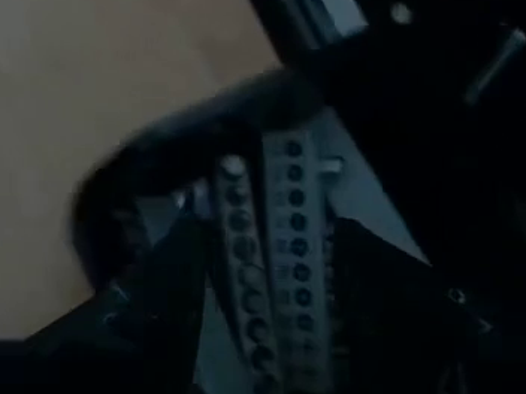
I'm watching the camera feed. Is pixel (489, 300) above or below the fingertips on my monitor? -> below
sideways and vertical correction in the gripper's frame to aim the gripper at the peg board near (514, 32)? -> right 9 cm / up 4 cm
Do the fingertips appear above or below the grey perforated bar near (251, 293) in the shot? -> above
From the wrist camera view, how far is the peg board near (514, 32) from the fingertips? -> 13 cm
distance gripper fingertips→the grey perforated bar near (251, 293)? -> 3 cm
